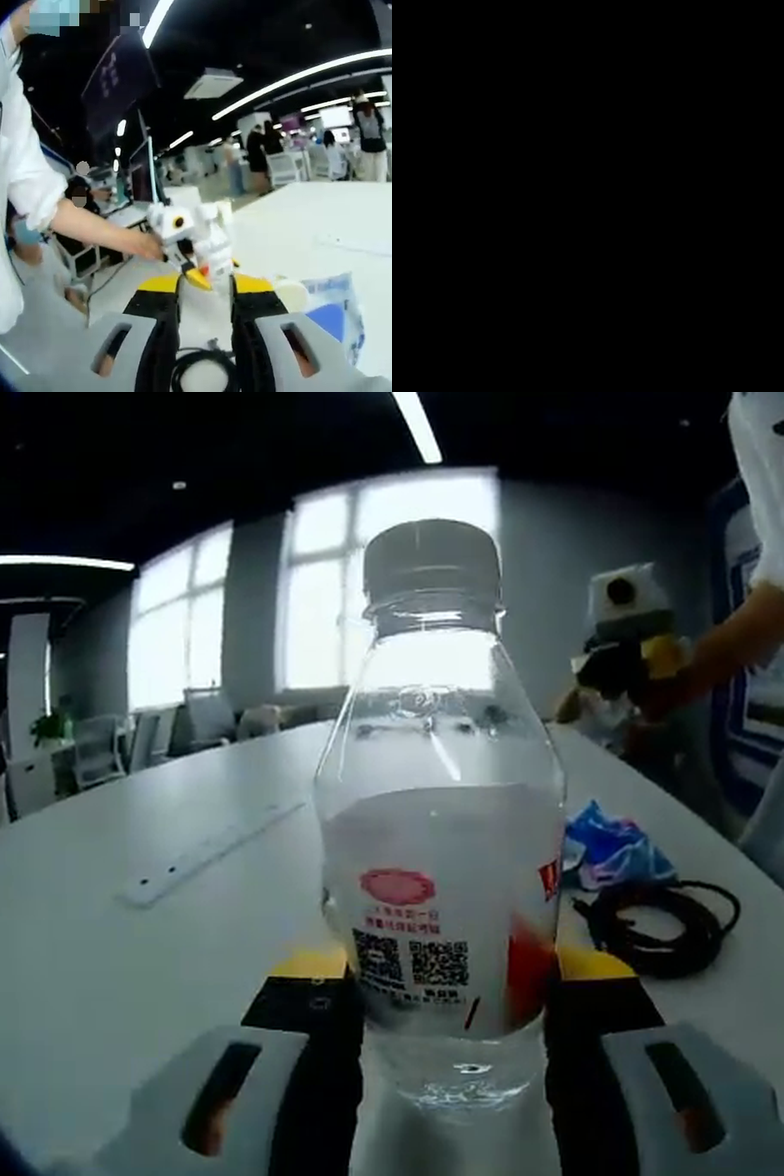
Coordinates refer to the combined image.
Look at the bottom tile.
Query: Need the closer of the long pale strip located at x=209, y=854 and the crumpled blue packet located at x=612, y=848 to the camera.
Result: The crumpled blue packet.
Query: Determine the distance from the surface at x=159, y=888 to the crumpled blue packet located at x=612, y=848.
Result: Approximately 415mm.
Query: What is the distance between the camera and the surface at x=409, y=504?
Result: Approximately 2169mm.
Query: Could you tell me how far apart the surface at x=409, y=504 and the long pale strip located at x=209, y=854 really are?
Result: Approximately 2857mm.
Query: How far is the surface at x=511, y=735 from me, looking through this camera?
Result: Approximately 66mm.
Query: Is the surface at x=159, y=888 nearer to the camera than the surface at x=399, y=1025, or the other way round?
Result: The surface at x=399, y=1025.
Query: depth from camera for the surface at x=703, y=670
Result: Approximately 239mm.
